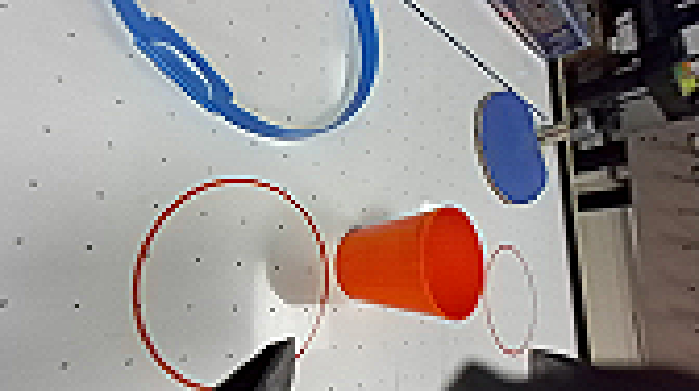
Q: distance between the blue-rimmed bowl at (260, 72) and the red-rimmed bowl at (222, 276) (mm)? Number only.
137
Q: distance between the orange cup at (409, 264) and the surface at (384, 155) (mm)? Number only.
134
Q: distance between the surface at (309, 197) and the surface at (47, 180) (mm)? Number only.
145
